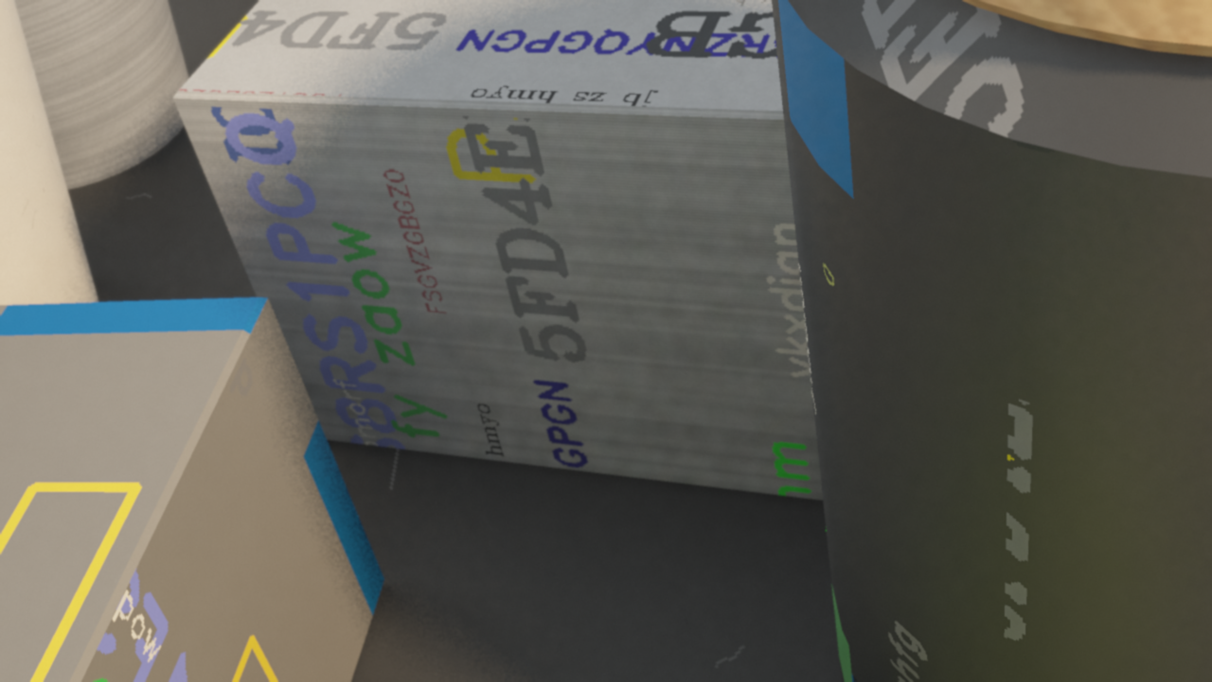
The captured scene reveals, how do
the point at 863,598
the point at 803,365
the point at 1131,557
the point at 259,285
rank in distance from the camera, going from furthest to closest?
the point at 259,285 → the point at 803,365 → the point at 863,598 → the point at 1131,557

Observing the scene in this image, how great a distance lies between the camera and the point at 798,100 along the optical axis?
11.8 centimetres

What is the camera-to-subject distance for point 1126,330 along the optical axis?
0.099 m

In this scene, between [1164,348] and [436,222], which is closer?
[1164,348]

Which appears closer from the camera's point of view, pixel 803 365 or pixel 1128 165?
pixel 1128 165

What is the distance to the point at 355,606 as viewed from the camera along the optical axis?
9.22 inches

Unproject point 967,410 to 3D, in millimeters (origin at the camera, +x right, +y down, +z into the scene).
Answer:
(28, 5, 115)

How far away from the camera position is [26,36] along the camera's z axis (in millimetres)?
328

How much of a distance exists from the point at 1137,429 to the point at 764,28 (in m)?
0.119

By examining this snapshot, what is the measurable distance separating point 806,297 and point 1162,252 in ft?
0.157

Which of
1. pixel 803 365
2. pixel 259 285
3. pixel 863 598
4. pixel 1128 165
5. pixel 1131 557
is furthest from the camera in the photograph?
pixel 259 285

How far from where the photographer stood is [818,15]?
0.109m

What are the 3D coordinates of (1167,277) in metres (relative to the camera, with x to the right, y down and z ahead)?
(0.036, -0.004, 0.095)

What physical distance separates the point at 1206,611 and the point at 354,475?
17.9 cm

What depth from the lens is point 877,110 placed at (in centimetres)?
10.4

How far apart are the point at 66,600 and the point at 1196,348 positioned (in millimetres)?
126

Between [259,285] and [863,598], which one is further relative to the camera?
[259,285]

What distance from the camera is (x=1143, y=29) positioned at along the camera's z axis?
0.288 feet

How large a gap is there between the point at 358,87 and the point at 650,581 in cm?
9.0

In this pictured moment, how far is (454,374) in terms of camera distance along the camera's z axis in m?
0.251

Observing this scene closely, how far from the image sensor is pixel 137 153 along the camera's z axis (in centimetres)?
36.1

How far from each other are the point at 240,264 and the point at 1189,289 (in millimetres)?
257

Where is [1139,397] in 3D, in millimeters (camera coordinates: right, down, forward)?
(37, 4, 102)
